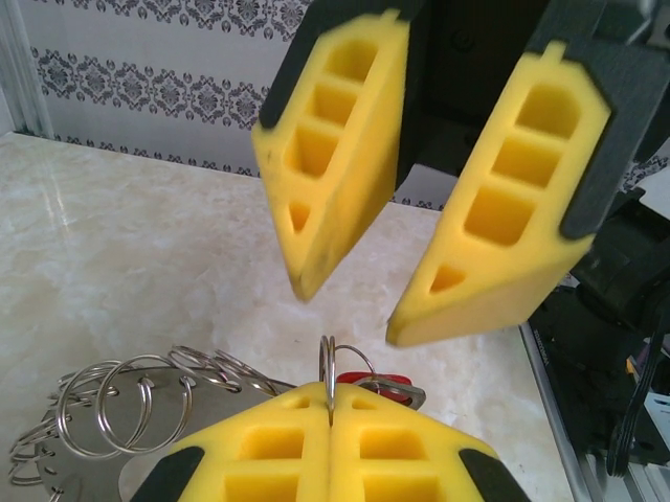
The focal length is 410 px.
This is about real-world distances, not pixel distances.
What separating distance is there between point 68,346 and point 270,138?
31.5cm

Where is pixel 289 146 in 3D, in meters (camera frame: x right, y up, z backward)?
(-0.008, 0.024, -0.091)

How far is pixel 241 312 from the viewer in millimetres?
376

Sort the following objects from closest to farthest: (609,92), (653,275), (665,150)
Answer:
1. (609,92)
2. (653,275)
3. (665,150)

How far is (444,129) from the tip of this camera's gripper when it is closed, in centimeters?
9.1

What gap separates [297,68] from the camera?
9.3 cm

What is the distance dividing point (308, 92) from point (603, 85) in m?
0.058

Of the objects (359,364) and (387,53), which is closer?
(387,53)

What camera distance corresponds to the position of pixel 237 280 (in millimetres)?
409

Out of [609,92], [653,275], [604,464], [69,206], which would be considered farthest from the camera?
[69,206]

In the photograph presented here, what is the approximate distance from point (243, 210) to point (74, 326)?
236 millimetres

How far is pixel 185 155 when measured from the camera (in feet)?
2.215

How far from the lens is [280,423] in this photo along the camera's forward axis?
72mm

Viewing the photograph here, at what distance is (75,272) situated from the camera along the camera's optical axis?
0.389m

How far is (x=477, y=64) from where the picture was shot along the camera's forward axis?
11.0 centimetres

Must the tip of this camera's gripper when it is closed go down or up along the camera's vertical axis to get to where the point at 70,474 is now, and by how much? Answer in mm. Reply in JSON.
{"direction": "down", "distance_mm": 35}

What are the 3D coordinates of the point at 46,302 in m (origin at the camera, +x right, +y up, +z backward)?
(-0.244, -0.042, -0.354)

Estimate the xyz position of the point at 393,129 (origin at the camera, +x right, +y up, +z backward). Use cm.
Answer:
(1.7, 3.2, -10.6)

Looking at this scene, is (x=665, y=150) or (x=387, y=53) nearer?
(x=387, y=53)

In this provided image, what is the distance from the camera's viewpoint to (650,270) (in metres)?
0.275

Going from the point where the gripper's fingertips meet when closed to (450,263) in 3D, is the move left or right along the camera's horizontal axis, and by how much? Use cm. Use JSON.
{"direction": "right", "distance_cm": 2.2}

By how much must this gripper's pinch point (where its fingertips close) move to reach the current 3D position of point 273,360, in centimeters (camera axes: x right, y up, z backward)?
(-4.5, -5.2, -24.4)

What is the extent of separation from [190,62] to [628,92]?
628 millimetres

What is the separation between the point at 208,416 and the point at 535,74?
11.3cm

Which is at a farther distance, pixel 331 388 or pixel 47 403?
pixel 47 403

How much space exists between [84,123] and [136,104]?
108 mm

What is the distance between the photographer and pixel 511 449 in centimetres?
29.9
